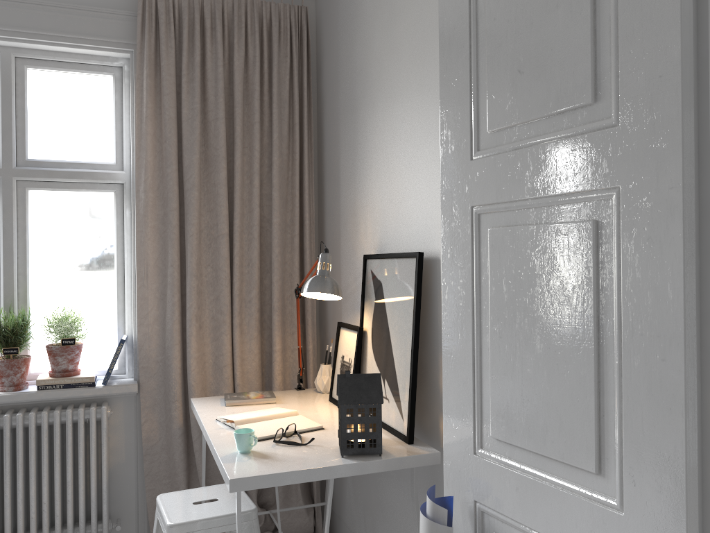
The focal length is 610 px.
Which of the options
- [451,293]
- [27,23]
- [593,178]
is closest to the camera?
[593,178]

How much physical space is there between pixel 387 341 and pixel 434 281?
0.33 metres

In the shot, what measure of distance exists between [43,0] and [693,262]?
9.36ft

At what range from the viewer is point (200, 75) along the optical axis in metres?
2.92

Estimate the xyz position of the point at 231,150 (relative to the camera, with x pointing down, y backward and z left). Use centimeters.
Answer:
(-55, -298, 60)

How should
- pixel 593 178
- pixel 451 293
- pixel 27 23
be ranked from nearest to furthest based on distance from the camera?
pixel 593 178
pixel 451 293
pixel 27 23

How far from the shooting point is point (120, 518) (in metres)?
2.85

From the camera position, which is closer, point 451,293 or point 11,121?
point 451,293

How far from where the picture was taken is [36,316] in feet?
9.31

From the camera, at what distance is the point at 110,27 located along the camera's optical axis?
2.82 m

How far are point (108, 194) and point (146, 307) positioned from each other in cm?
59

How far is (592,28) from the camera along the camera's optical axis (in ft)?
3.90

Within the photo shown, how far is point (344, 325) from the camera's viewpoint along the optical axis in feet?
8.28

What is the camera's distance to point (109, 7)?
2.84m

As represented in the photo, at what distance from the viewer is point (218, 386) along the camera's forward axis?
113 inches

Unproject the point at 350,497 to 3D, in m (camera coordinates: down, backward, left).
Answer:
(1.05, -2.76, 0.02)

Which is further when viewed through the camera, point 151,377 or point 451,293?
point 151,377

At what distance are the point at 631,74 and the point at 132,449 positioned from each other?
2.63m

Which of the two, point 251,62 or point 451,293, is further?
point 251,62

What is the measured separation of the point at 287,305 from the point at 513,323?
1.76m

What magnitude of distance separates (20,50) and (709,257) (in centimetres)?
289

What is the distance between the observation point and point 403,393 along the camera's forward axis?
203 centimetres

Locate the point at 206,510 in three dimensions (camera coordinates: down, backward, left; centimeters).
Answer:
(83, -207, 50)
